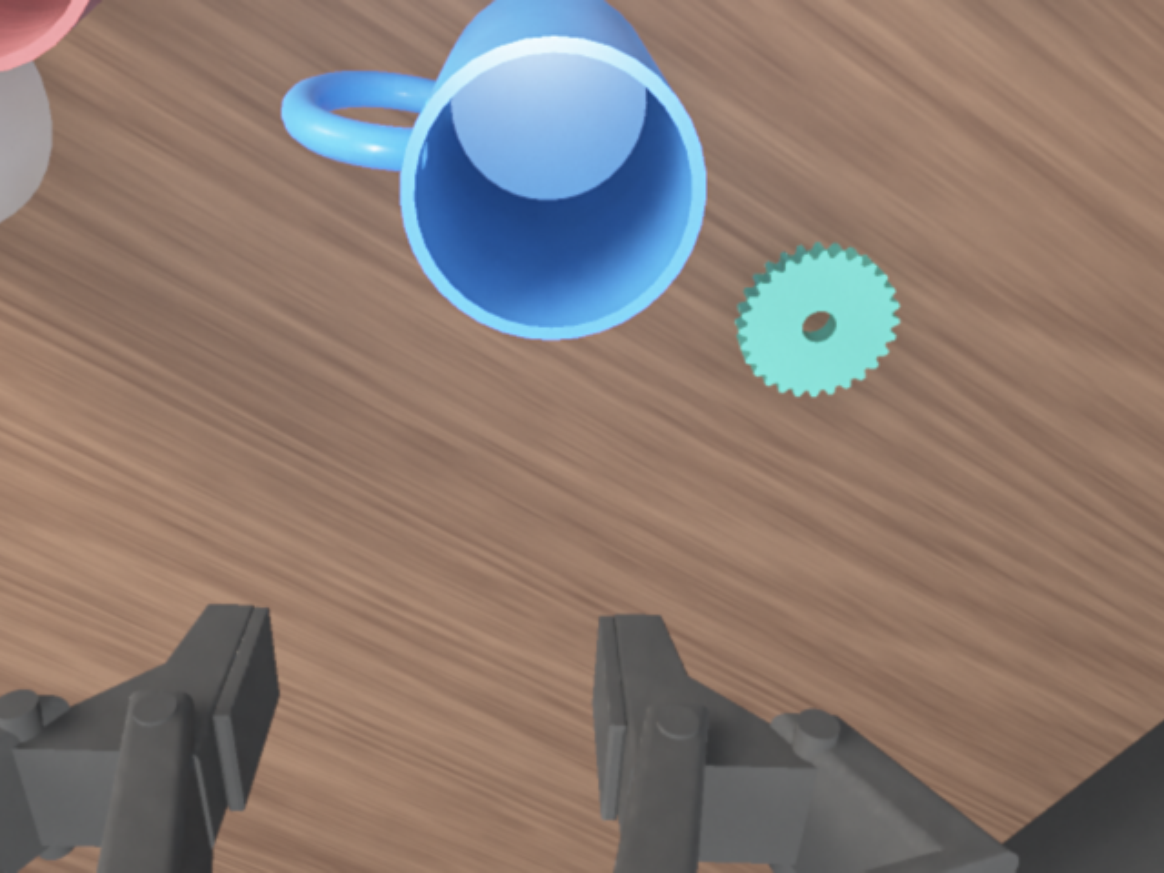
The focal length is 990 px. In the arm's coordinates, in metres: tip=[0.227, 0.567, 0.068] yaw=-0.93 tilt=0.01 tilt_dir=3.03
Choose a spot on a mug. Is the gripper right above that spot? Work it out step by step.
Mug: at (530, 166)
Where the gripper would land: (481, 310)
Error right in the picture ≈ 0.011 m
Error up in the picture ≈ 0.007 m
Picture right, in the arm's axes = (cos(yaw), sin(yaw)) = (cos(-0.93), sin(-0.93)) = (0.598, -0.802)
Picture up, in the arm's axes = (-sin(yaw), cos(yaw)) = (0.802, 0.598)
Move = error right × picture right + error up × picture up = 0.011 × (0.598, -0.802) + 0.007 × (0.802, 0.598) = (0.012, -0.005) m
Target = tip + move = (0.227, 0.567) + (0.012, -0.005) = (0.239, 0.562) m
Length of the move = √(0.012² + (-0.005)²) = 0.013 m
Lined up (within 0.02 m)? 0.013 < 0.02, so yes
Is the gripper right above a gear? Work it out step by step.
Gear: at (802, 295)
Where the gripper would land: (481, 310)
Error right in the picture ≈ 0.106 m
Error up in the picture ≈ -0.034 m
Picture right, in the arm's axes = (cos(yaw), sin(yaw)) = (cos(-0.93), sin(-0.93)) = (0.598, -0.802)
Picture up, in the arm's axes = (-sin(yaw), cos(yaw)) = (0.802, 0.598)
Move = error right × picture right + error up × picture up = 0.106 × (0.598, -0.802) + (-0.034) × (0.802, 0.598) = (0.036, -0.105) m
Target = tip + move = (0.227, 0.567) + (0.036, -0.105) = (0.263, 0.462) m
Length of the move = √(0.036² + (-0.105)²) = 0.111 m
Lined up (within 0.02 m)? 0.111 ≥ 0.02, so no
